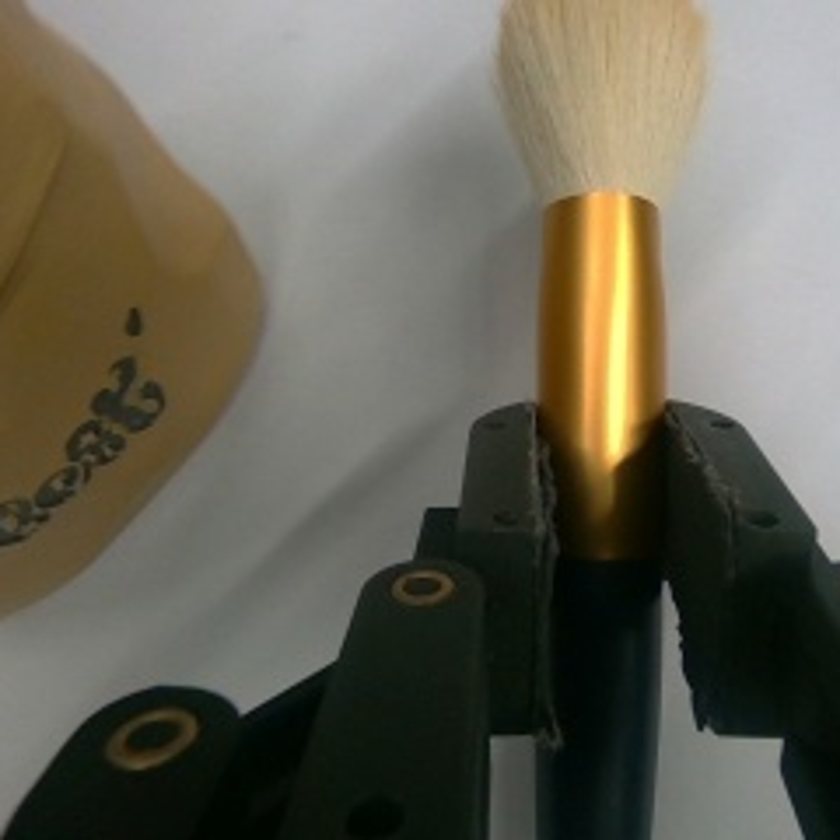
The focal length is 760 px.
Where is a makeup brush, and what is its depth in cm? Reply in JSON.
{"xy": [600, 57], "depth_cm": 9.0}
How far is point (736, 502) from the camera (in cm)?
7.5
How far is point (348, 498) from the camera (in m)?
0.13
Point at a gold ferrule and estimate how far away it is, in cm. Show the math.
Location: (600, 397)
Endpoints: (602, 194), (602, 558)
Size in the image = 558 - 194 = 364 px
Actual size ~ 4.4 cm
Depth = focal length * actual size / size in the image = 760 * 4.4 / 364 = 9.2 cm
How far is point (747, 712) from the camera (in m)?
0.07
